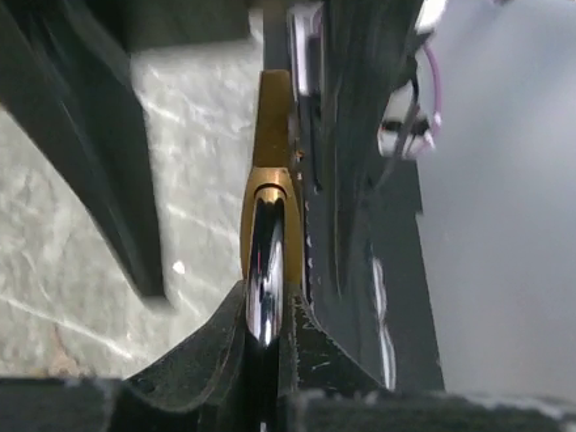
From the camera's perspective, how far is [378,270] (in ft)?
1.535

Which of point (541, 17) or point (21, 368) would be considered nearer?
point (21, 368)

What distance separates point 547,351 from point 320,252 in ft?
0.778

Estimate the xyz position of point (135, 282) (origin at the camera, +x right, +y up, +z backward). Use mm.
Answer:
(-43, -19, -144)

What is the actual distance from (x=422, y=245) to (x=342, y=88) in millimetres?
404

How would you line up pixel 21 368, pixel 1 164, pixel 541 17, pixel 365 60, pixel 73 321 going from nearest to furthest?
1. pixel 365 60
2. pixel 21 368
3. pixel 73 321
4. pixel 1 164
5. pixel 541 17

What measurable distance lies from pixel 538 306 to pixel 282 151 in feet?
1.493

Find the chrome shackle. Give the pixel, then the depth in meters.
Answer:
(265, 278), 0.111 meters

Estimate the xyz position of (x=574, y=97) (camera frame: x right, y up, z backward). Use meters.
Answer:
(0.373, 0.154, -0.664)

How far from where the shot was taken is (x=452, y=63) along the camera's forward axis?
0.631 m

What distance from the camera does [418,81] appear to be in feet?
1.938

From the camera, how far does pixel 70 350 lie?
1.232ft

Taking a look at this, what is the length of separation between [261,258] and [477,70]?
607 mm

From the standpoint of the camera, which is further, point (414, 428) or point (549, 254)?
point (549, 254)

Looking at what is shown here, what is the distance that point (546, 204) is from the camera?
56.1cm

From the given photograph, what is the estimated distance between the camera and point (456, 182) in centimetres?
54.2

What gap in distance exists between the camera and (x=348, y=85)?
0.111 meters

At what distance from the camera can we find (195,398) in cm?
7.0
